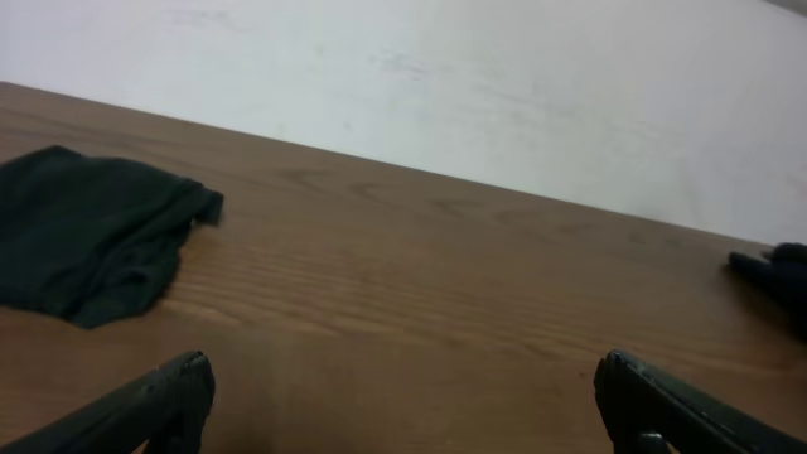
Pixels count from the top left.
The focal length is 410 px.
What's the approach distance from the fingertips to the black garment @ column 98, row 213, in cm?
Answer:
Roughly 21 cm.
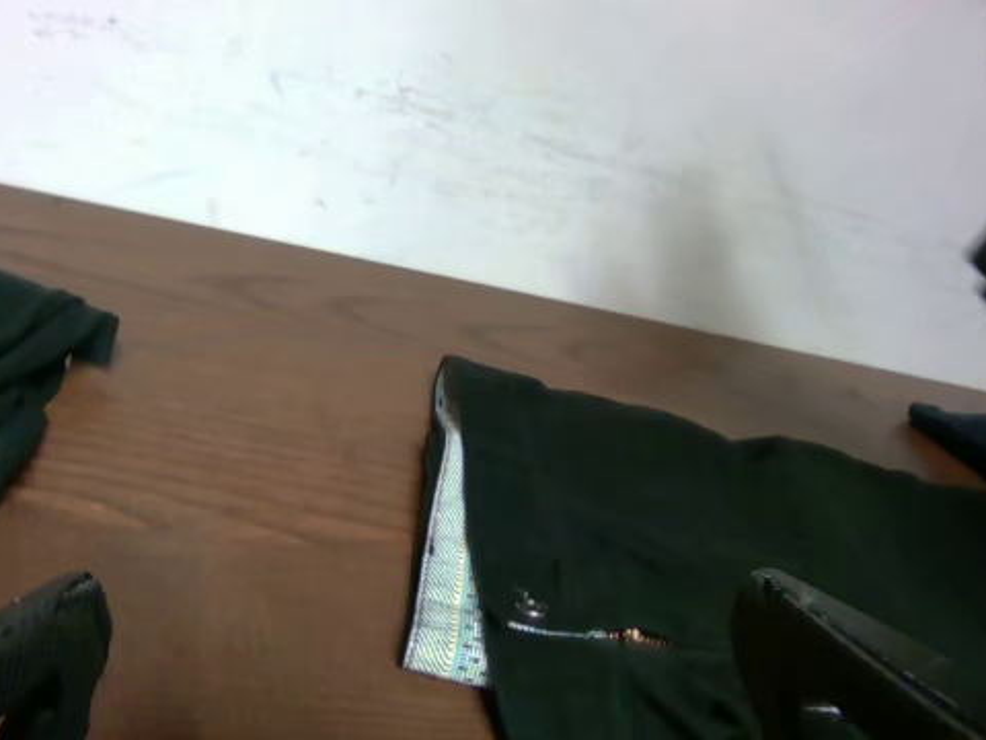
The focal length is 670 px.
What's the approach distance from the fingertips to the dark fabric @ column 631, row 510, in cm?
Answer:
Roughly 24 cm.
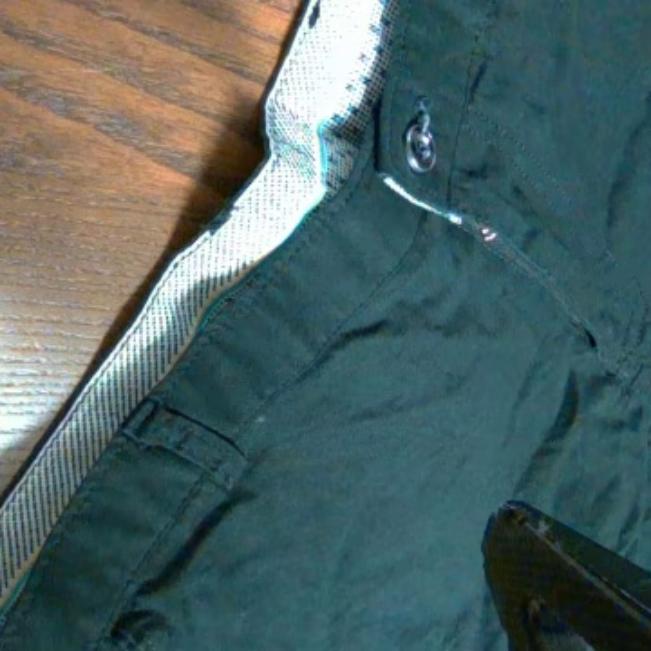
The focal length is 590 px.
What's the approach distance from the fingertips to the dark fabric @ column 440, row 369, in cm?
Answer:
Roughly 13 cm.
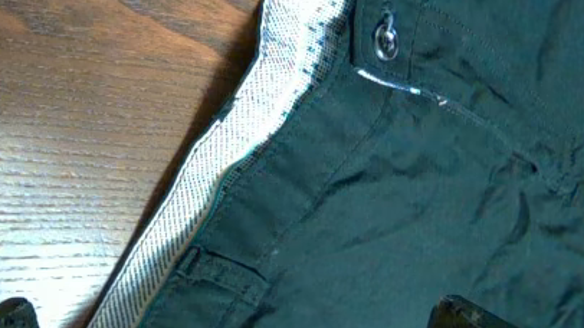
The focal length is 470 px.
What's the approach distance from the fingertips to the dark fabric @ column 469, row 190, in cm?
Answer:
Roughly 16 cm.
